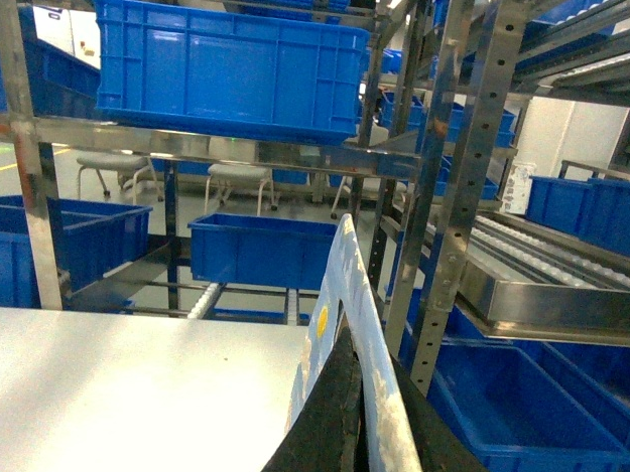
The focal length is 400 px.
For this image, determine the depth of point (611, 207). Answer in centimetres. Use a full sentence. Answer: In camera coordinates, point (611, 207) has a depth of 99.7 centimetres.
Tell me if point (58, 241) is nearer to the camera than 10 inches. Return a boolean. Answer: false
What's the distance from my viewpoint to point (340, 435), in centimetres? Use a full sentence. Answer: The camera is separated from point (340, 435) by 6.4 centimetres.
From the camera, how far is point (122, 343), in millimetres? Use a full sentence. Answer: The range from the camera to point (122, 343) is 682 millimetres.
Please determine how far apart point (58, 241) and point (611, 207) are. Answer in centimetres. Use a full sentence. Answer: The Euclidean distance from point (58, 241) to point (611, 207) measures 123.7 centimetres.
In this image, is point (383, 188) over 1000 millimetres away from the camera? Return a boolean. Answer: true
